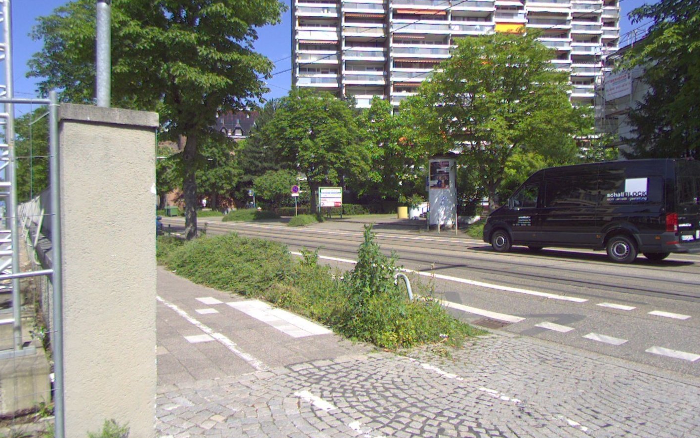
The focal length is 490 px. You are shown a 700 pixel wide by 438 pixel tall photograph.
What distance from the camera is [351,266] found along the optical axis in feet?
20.3

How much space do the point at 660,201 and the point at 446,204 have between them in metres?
15.9

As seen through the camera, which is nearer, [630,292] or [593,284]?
[630,292]

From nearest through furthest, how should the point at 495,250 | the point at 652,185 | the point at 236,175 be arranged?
the point at 652,185 → the point at 495,250 → the point at 236,175

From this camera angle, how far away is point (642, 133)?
75.8 ft

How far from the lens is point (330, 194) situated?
2239 inches

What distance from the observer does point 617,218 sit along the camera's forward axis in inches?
499

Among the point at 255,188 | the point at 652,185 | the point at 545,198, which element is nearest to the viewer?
the point at 652,185

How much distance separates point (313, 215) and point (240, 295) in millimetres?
31953

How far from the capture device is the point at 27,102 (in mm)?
2471

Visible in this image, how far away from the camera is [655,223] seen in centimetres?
1204

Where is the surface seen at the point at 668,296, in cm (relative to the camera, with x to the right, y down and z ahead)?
(512, 120, 814)

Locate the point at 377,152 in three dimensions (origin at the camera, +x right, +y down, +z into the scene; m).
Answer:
(2.67, -6.32, 48.01)

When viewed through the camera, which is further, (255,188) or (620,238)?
(255,188)

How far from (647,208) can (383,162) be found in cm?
3789

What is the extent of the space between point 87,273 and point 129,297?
18.6 ft

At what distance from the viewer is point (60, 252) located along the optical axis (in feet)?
8.05

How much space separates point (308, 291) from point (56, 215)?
5562 mm

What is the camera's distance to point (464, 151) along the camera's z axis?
28.9 m

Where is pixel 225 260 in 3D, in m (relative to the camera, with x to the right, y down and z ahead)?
(-2.58, 0.82, 9.90)

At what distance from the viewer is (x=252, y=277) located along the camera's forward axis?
862cm

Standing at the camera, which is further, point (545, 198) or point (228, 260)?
point (545, 198)

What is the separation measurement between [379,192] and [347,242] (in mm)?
31919
